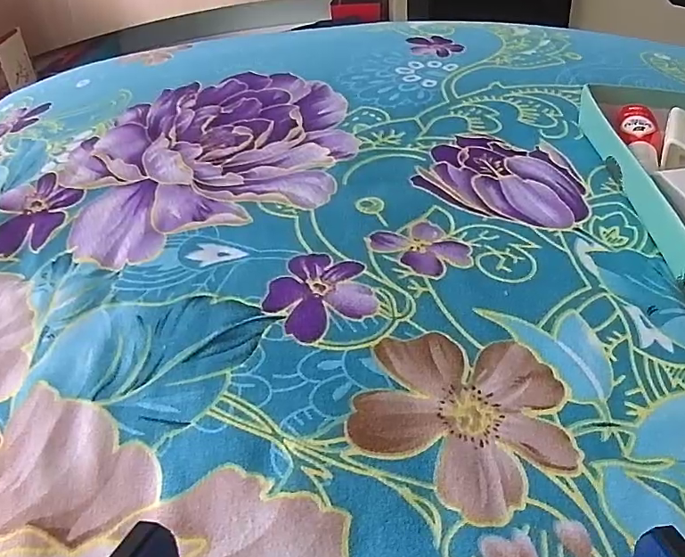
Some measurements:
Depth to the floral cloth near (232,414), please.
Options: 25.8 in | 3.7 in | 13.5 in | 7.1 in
7.1 in

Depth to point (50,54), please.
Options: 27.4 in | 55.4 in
55.4 in

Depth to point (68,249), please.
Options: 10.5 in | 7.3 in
10.5 in

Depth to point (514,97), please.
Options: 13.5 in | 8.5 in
13.5 in

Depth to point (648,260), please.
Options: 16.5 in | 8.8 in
8.8 in

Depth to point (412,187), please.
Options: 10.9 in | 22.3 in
10.9 in

